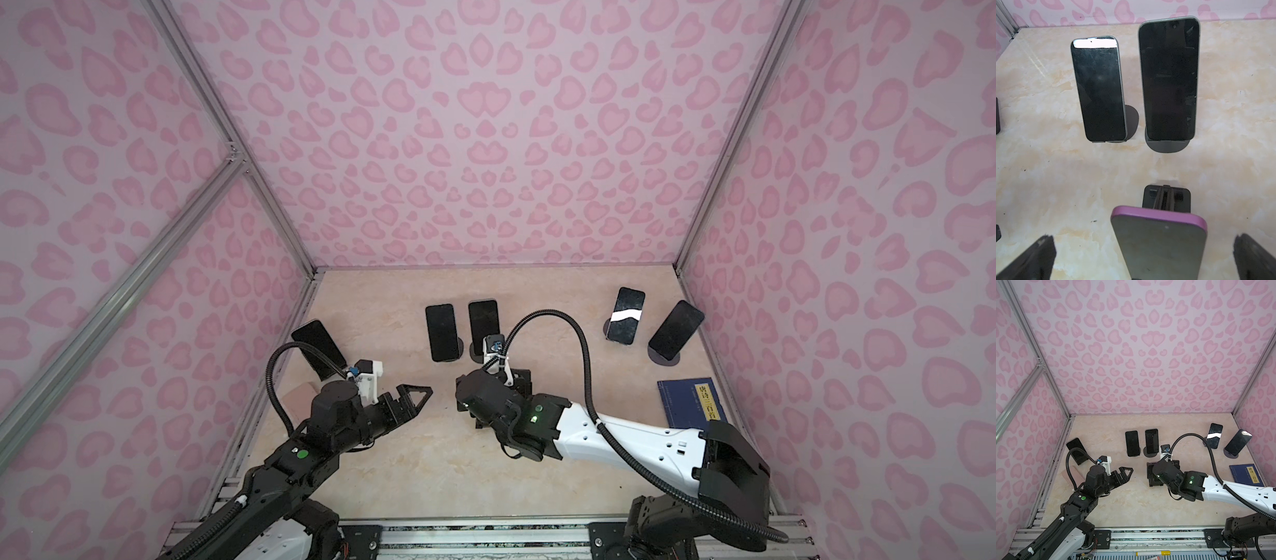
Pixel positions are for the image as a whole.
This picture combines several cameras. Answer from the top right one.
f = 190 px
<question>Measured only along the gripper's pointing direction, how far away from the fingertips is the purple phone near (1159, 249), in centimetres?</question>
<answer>Estimated 3.8 cm.</answer>
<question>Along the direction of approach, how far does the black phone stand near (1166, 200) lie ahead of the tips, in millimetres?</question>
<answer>The black phone stand near (1166, 200): 121 mm.</answer>
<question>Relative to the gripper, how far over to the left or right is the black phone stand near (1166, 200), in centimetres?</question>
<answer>Estimate: 3.3 cm right.</answer>
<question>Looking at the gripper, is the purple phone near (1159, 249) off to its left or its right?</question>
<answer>Easy: right.</answer>
